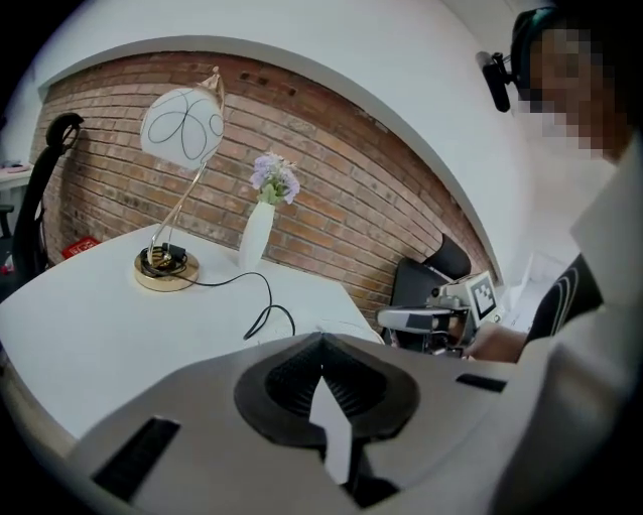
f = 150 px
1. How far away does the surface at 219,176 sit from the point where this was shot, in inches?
About 17.1 inches
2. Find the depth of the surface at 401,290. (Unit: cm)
About 65.1 centimeters
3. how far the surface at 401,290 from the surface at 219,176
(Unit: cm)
About 87.3 centimeters
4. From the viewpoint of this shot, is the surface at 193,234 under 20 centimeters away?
No
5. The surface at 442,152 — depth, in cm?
About 45.0 centimeters
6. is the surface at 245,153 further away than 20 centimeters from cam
Yes
